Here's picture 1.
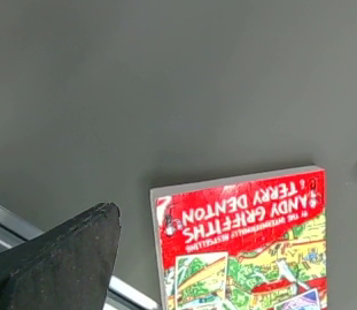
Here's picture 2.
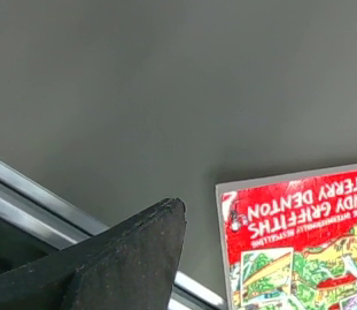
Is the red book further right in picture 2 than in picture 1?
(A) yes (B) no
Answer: A
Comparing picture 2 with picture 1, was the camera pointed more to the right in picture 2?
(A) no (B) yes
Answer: A
